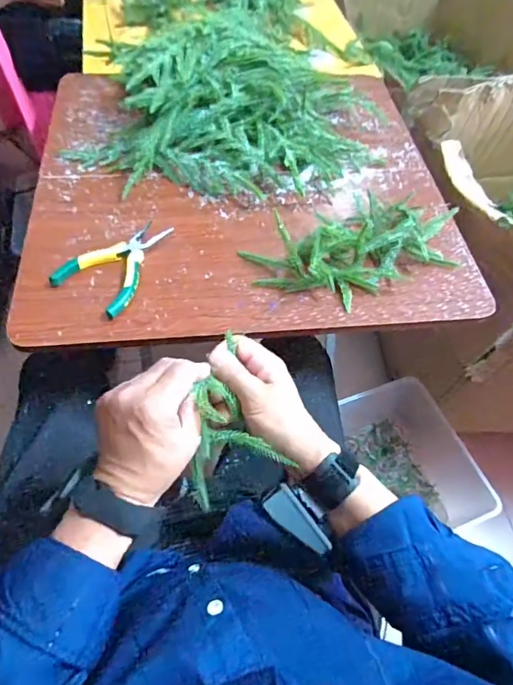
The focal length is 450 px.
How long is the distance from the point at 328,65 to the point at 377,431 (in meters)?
0.778

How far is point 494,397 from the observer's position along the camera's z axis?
84.8 cm

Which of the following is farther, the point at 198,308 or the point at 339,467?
the point at 198,308

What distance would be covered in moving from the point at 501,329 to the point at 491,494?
30.3 cm

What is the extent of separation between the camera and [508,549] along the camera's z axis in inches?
37.19

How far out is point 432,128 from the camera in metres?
0.824

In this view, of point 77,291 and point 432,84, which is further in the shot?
point 432,84

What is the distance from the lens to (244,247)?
0.591m

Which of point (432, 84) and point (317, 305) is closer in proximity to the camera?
point (317, 305)

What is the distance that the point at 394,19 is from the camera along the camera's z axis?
136.8 centimetres

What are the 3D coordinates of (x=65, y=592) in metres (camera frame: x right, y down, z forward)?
(-0.138, 0.181, 0.328)

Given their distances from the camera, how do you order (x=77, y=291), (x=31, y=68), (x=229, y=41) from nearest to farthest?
(x=77, y=291), (x=229, y=41), (x=31, y=68)

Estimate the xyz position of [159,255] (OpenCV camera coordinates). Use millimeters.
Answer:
(-121, -108, 565)

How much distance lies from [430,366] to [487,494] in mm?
259

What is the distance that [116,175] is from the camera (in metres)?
0.640

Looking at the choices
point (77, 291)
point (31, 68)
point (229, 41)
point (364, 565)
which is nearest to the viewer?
point (364, 565)

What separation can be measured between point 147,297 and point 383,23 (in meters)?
1.334

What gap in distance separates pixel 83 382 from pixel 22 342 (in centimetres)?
15.1

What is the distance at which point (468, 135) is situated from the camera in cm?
98.2

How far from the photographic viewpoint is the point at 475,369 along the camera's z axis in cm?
81.4

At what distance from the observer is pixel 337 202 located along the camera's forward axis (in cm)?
64.3

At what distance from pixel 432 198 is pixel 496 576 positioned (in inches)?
20.11

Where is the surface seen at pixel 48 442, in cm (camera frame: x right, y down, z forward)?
(-24.6, 11.9, 53.6)
